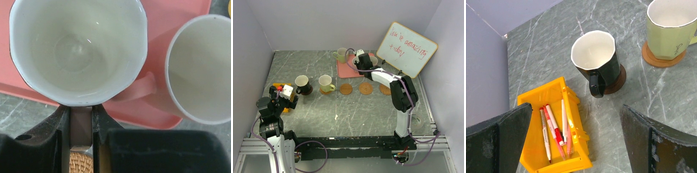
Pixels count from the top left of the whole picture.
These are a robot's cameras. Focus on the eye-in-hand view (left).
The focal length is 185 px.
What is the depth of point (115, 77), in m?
0.119
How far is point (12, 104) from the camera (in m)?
0.208
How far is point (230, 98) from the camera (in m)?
0.158
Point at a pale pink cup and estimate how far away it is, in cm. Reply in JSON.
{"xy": [211, 70], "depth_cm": 17.6}
